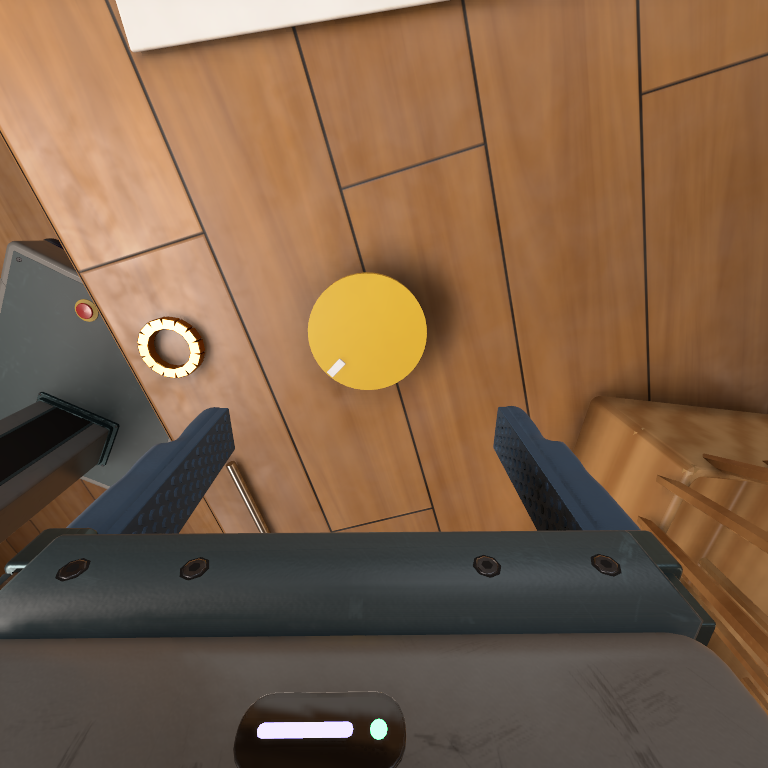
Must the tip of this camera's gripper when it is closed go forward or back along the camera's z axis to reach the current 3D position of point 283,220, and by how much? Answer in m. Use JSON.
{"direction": "forward", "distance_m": 0.157}

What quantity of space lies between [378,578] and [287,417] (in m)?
0.337

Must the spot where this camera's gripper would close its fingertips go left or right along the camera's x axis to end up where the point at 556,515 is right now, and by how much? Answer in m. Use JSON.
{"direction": "right", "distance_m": 0.056}

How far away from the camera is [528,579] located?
0.064m

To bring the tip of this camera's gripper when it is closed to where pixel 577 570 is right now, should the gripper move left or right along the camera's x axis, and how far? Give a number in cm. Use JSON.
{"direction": "right", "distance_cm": 4.1}

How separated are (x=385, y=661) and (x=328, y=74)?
357 millimetres

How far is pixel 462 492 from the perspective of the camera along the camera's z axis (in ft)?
1.390

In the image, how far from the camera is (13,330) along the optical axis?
32.70 inches

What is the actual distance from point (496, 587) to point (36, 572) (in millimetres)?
77

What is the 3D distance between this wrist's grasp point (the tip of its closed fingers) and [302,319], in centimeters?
21.4

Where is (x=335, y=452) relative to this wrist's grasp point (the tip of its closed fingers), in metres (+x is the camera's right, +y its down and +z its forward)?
(-0.043, 0.053, 0.240)

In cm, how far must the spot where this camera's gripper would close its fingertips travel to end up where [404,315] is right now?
16.7

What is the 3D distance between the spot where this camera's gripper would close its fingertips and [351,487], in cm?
27.4

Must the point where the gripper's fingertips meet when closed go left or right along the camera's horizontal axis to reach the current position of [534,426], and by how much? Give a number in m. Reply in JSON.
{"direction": "right", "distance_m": 0.064}

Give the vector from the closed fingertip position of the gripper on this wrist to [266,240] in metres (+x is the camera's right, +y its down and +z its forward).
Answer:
(-0.091, -0.140, 0.163)

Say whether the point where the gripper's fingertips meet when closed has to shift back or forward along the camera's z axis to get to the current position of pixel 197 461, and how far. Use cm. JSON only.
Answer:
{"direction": "back", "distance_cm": 3.3}

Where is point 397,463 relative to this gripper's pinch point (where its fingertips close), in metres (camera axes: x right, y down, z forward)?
(0.023, 0.066, 0.246)

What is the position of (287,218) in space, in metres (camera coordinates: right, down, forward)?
(-0.080, -0.138, 0.320)

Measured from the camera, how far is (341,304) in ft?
1.006

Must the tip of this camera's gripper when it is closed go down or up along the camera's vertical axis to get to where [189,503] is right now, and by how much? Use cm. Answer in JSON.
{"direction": "down", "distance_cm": 2.1}
